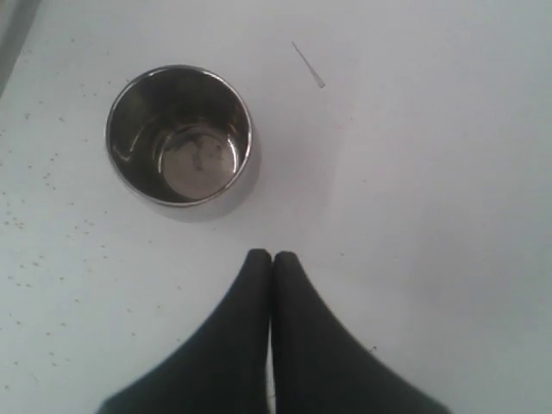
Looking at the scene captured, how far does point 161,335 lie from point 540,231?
25.2 cm

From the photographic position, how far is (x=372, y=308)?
26.9 cm

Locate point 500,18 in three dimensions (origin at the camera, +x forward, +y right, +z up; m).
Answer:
(0.313, 0.164, 0.124)

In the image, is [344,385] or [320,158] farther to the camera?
[320,158]

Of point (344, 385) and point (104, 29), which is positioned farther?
point (104, 29)

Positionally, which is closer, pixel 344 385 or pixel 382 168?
pixel 344 385

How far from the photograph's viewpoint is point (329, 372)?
6.6 centimetres

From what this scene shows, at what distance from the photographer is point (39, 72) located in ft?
0.96

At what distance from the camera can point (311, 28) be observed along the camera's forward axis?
0.31 metres

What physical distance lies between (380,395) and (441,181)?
24.7 centimetres

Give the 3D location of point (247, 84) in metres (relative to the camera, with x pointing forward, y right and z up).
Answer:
(0.297, -0.019, 0.073)

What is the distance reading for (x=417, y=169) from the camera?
0.945 feet

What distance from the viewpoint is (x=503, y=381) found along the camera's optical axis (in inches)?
10.34

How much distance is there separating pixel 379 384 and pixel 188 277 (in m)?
0.22

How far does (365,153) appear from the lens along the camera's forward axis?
289 millimetres

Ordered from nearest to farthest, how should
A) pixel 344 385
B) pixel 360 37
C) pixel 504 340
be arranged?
pixel 344 385 → pixel 504 340 → pixel 360 37

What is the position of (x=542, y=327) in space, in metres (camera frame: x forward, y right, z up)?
(0.270, 0.168, -0.087)

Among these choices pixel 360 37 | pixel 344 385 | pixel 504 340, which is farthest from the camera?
pixel 360 37

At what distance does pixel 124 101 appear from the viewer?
0.688 feet

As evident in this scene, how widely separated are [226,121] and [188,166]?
0.04 m

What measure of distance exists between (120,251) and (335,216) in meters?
0.14

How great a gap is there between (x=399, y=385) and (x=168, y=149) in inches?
9.14

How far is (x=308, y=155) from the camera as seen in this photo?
11.34 inches
